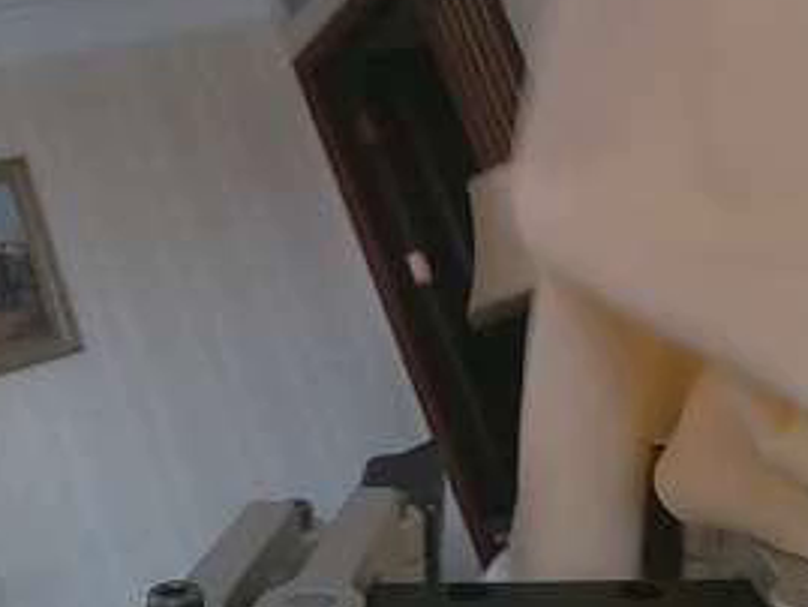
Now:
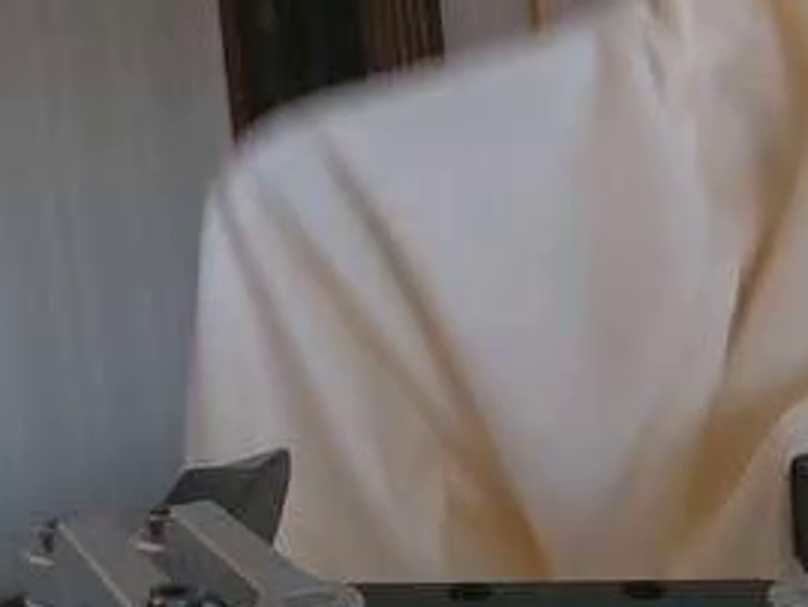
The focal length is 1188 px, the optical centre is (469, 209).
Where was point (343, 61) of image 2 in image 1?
[448, 149]
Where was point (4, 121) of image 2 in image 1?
[142, 293]
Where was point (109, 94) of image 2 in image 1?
[235, 243]
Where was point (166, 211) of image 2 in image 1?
[318, 343]
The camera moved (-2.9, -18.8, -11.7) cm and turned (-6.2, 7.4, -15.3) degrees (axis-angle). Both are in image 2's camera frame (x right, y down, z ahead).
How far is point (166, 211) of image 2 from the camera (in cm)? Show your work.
Match in image 1: (318, 343)
Lens distortion: small
Without the rotation = (318, 343) rotated by (6.2, -7.4, 15.3) degrees = (148, 151)
Shift in y = 151 - 211 = -60 px
Pixels from centre = 151 - 209 = -58 px
Depth = (focal length * move down - pixels from centre * move ahead) / shift = (1188 * (-18.8) - (-58) * (-11.7)) / (-60) = (-22334.4 - 678.6) / (-60) = -23013 / (-60) = 383.6 cm
